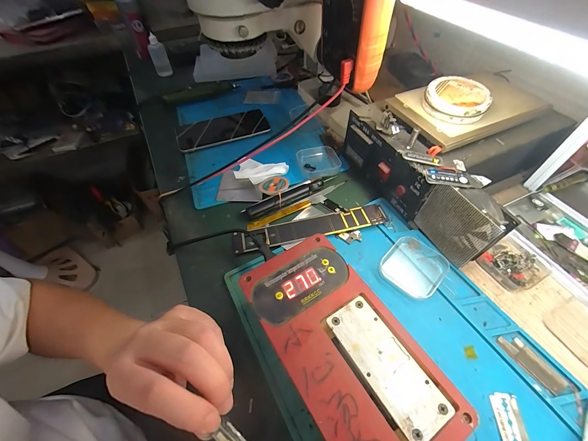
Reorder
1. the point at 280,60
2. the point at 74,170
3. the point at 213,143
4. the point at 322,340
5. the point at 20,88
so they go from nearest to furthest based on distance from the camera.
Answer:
the point at 322,340 → the point at 213,143 → the point at 280,60 → the point at 20,88 → the point at 74,170

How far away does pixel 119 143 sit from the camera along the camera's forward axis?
46.91 inches

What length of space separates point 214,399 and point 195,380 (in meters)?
0.019

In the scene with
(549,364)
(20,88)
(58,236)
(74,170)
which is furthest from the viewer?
(74,170)

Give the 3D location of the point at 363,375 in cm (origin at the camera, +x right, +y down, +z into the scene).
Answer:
(5.3, 11.7, 19.7)

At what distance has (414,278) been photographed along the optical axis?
30.3 cm

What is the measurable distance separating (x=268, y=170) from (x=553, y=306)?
38.5 centimetres

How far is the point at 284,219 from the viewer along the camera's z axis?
357 millimetres

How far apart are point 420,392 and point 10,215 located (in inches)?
58.52

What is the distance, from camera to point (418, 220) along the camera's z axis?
334 mm

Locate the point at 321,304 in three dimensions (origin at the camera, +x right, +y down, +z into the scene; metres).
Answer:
(0.025, 0.075, 0.231)

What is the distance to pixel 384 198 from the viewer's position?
0.368 m

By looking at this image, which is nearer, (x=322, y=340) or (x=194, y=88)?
(x=322, y=340)

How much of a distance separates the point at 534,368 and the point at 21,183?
152.3 centimetres

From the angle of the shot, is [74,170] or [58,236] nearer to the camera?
[58,236]

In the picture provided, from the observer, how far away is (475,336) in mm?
266

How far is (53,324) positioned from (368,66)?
44.6 centimetres

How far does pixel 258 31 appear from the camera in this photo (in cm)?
33.1

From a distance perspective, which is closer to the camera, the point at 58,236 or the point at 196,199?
the point at 196,199

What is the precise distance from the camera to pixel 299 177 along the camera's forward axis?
1.319ft

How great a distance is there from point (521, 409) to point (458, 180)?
216 mm

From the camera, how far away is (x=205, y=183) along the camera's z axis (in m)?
0.397

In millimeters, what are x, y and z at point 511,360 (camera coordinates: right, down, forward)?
(209, 135, 251)
